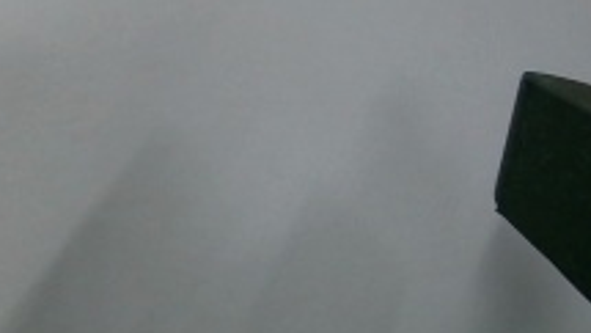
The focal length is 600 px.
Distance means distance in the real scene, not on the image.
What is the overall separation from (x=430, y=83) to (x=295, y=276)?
5.5 cm

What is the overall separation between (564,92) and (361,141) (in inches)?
2.03

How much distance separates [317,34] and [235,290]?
0.065 metres

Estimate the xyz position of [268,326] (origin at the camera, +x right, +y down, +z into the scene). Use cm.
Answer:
(-0.6, 3.0, 11.9)

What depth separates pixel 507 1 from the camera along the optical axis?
154 millimetres

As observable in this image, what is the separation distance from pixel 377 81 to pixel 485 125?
0.081ft

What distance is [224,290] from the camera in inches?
4.76

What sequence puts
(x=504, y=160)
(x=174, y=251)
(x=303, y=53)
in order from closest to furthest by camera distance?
(x=504, y=160) < (x=174, y=251) < (x=303, y=53)

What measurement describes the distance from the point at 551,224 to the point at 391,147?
4.7 cm

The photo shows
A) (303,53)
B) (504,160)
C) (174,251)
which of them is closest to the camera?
(504,160)

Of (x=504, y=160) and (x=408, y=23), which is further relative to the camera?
(x=408, y=23)

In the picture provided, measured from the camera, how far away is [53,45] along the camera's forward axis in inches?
5.57

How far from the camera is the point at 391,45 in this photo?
0.147 metres

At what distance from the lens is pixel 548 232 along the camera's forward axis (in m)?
0.094

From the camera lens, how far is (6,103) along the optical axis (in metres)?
0.134

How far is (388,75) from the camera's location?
0.143 metres

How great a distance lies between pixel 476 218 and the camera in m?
0.131

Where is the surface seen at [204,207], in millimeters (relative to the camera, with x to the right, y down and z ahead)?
(-20, 9, 128)

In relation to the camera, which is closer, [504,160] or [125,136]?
[504,160]

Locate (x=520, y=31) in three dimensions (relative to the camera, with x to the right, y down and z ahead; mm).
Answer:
(52, -32, 150)

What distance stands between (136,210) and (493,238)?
73 millimetres

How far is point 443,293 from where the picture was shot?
0.408ft

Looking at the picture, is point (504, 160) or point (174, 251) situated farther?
point (174, 251)
